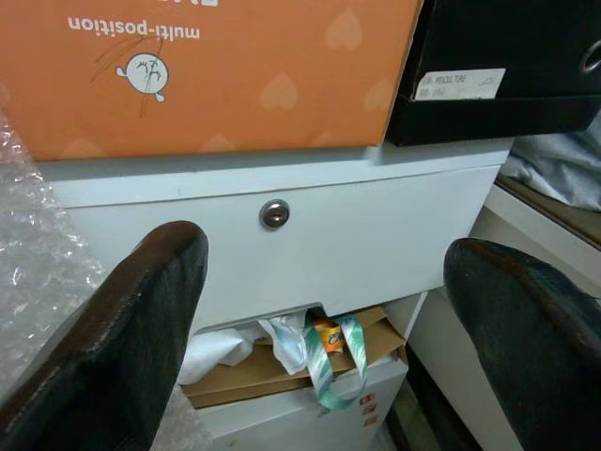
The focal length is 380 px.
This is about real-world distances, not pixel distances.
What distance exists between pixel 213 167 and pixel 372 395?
0.398 metres

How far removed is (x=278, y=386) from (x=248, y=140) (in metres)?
0.294

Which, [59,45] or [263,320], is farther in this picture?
[263,320]

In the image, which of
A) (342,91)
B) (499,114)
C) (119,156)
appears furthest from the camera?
(499,114)

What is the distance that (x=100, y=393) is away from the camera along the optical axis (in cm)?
5.6

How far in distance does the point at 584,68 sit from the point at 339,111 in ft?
0.650

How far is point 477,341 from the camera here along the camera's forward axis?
8.8 cm

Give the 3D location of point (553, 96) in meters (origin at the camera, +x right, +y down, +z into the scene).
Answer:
(0.189, -0.099, 0.285)

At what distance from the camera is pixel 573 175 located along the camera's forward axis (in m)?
0.385

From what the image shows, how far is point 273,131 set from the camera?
218 mm

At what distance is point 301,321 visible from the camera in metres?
0.389

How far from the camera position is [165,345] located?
2.94 inches

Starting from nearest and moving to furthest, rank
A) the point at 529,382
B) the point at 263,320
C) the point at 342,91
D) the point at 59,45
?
the point at 529,382 < the point at 59,45 < the point at 342,91 < the point at 263,320

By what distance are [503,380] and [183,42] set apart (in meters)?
0.178

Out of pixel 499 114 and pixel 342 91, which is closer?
pixel 342 91

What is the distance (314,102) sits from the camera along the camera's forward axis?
218 millimetres

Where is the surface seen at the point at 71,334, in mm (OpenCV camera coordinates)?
(-35, 16, 58)

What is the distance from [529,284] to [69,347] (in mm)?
78

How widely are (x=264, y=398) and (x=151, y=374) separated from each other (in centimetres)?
37.3

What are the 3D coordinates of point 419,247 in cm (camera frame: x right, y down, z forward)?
(10.9, 2.0, 35.8)

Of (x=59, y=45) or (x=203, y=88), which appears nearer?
(x=59, y=45)

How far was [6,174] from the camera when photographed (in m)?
0.159

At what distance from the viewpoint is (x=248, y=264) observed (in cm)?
28.5
